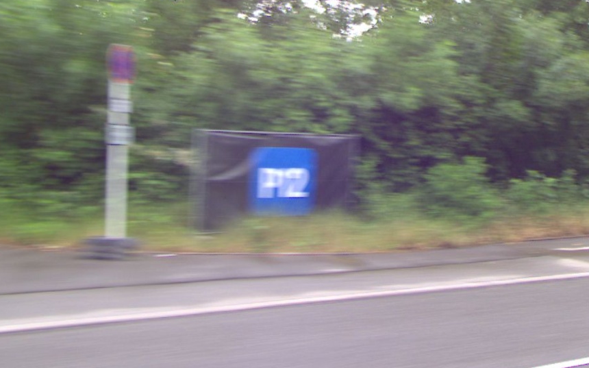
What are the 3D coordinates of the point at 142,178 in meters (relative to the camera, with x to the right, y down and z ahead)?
(-2.79, -0.10, 12.65)

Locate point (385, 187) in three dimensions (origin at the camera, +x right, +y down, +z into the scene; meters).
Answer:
(1.90, 0.07, 13.99)

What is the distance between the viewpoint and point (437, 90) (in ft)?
47.1

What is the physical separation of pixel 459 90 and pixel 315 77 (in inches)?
149

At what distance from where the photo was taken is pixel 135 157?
12963 mm

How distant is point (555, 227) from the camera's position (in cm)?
1482

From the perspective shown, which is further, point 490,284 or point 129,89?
point 129,89

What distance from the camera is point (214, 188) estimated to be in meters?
12.4

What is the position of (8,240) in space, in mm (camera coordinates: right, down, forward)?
(-4751, 907, 11510)

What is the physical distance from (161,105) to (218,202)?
2480 mm

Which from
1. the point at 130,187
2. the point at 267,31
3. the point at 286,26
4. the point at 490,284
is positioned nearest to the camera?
the point at 490,284

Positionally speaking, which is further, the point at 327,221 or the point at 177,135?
the point at 177,135

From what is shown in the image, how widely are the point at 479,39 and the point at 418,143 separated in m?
3.51

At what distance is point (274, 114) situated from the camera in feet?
44.3

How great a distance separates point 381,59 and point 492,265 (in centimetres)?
533

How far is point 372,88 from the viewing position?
14.2 m

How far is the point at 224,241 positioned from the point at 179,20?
647 cm

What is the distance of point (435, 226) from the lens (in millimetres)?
12980

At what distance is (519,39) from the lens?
15299mm

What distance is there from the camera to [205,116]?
43.9 feet

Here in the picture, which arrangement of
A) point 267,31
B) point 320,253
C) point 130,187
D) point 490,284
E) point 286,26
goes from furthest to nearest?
1. point 267,31
2. point 286,26
3. point 130,187
4. point 320,253
5. point 490,284

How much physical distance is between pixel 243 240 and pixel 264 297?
373cm

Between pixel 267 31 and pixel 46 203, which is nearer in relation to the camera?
pixel 46 203
